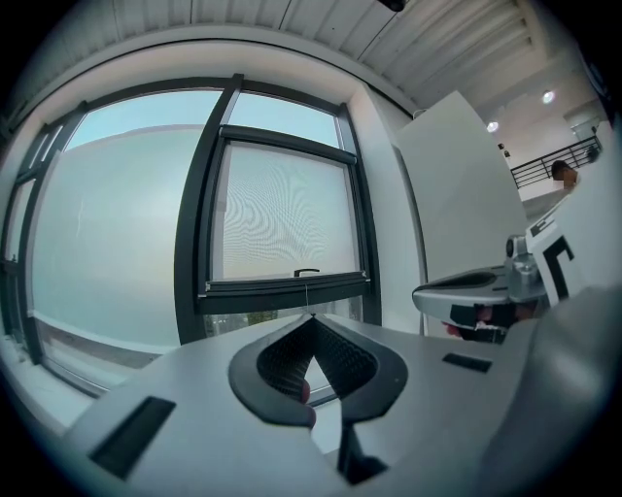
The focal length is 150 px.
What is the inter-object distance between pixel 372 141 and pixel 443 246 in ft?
2.557

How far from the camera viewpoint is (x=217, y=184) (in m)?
0.575

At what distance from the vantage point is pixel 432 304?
0.105 meters

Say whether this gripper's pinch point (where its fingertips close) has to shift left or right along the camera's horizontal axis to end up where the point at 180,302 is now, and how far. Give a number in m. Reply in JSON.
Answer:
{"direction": "left", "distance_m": 0.483}

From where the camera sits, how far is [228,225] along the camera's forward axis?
62.0 centimetres

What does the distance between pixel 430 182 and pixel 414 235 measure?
251 millimetres

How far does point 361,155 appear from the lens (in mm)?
908

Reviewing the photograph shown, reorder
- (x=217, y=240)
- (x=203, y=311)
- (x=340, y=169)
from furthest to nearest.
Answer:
(x=340, y=169)
(x=217, y=240)
(x=203, y=311)

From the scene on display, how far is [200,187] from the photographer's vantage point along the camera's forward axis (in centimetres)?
48.7

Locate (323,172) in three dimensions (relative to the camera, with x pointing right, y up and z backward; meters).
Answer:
(0.070, 0.485, -0.890)

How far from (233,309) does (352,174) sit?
99.9cm

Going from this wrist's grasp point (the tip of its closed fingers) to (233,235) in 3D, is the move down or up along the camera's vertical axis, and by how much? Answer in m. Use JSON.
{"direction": "up", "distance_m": 0.105}

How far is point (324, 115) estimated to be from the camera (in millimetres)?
1033

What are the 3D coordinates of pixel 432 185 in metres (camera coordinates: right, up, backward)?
(0.514, 0.261, -0.496)

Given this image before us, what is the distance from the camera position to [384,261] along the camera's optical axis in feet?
2.527

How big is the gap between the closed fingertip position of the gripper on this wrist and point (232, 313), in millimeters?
565

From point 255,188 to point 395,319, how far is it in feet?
3.298

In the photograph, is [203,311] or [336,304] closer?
[203,311]

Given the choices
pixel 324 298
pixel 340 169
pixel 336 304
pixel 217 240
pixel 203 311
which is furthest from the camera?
pixel 340 169

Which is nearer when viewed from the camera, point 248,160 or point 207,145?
point 207,145

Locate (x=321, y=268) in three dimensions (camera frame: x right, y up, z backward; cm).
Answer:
(4.7, -11.6, -77.6)

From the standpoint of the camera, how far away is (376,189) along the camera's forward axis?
81.2 cm

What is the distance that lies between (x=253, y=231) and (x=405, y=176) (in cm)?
82.0

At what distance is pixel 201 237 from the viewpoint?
0.497 metres

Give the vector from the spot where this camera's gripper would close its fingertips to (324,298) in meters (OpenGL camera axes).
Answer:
(0.049, -0.198, -0.576)

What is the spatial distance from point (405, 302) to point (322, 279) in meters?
0.435
